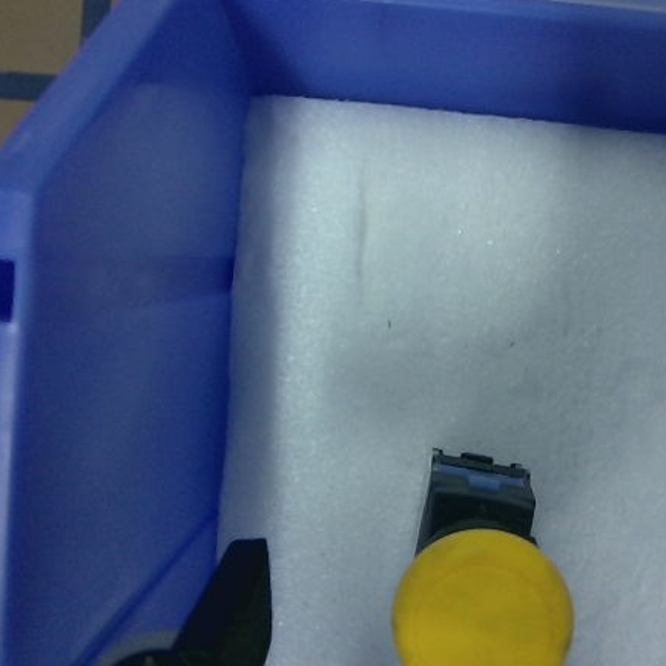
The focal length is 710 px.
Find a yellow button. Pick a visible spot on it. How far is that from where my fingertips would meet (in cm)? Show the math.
Where the fingertips would meet: at (481, 555), depth ≈ 16.0 cm
Yellow button: at (481, 600), depth ≈ 14.7 cm
Ahead = object depth − fingertip depth = 14.7 − 16.0 = -1.3 cm
Right of the fingertips ≈ -0.1 cm
Down from the fingertips ≈ 0.5 cm
Distance = √(ahead² + right² + down²) = √((-1.3)² + (-0.1)² + 0.5²) = 1.4 cm
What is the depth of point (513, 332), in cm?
22.3
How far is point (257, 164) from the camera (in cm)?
22.2
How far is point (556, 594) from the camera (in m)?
0.148
